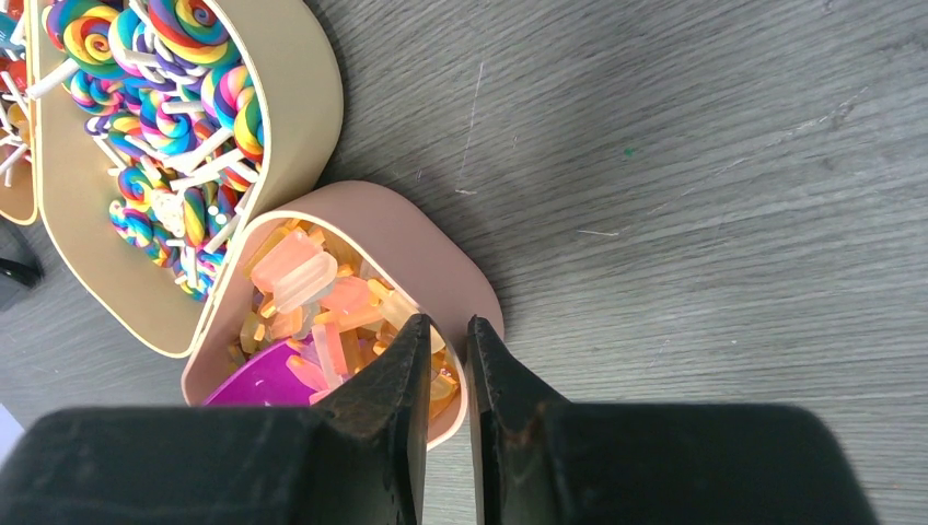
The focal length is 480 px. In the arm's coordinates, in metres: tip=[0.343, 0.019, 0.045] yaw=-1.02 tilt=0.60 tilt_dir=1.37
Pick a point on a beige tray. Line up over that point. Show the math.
Beige tray: at (275, 30)
Where the gripper would land: (474, 296)
Error right in the picture ≈ -0.059 m
Error up in the picture ≈ 0.083 m
Picture right, in the arm's axes = (cos(yaw), sin(yaw)) = (cos(-1.02), sin(-1.02)) = (0.523, -0.852)
Picture up, in the arm's axes = (-sin(yaw), cos(yaw)) = (0.852, 0.523)
Move = error right * picture right + error up * picture up = -0.059 * (0.523, -0.852) + 0.083 * (0.852, 0.523) = (0.040, 0.094) m
New position = tip + move = (0.343, 0.019) + (0.040, 0.094) = (0.383, 0.113) m
Distance to move = sqrt(0.040^2 + 0.094^2) = 0.102 m
Lined up already (within 0.02 m)? 0.102 >= 0.02, so no
